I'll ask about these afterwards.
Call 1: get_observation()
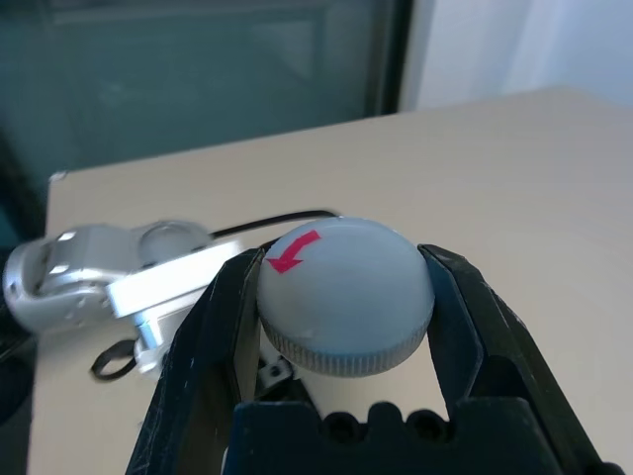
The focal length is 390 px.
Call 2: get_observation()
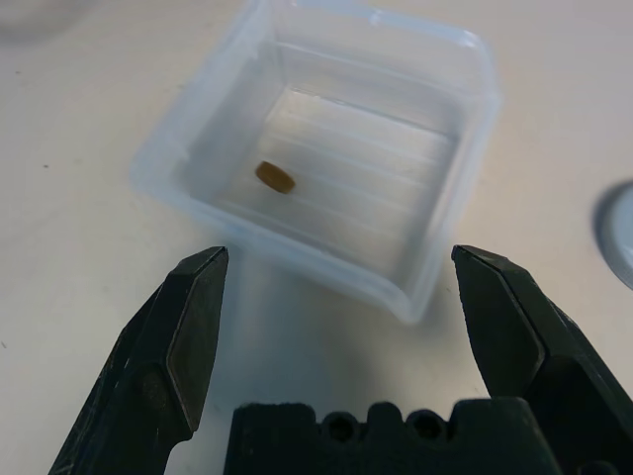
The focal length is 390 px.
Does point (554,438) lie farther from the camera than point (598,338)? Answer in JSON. {"estimate": false}
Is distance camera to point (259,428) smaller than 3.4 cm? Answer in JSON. {"estimate": false}
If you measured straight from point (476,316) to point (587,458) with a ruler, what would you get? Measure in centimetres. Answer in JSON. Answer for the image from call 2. {"estimate_cm": 4.2}
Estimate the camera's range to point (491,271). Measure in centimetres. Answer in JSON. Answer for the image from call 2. {"estimate_cm": 10.0}
